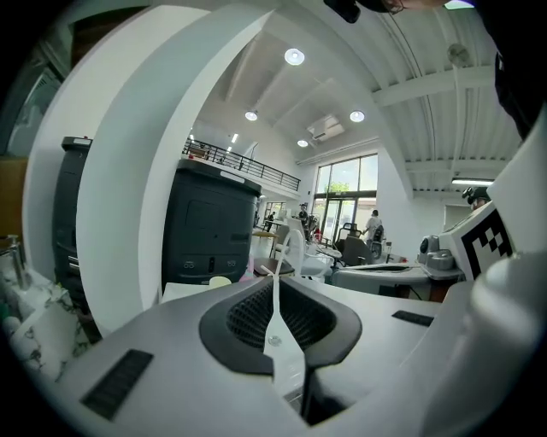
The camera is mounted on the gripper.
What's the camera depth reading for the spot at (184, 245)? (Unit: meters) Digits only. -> 0.52
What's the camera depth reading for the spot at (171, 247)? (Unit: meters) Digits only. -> 0.49
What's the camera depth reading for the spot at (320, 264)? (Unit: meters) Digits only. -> 1.33
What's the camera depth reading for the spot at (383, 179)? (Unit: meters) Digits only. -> 3.74
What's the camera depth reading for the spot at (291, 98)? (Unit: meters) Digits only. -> 3.84
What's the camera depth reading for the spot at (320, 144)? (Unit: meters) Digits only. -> 5.86
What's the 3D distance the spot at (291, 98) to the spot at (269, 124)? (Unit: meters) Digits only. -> 1.80
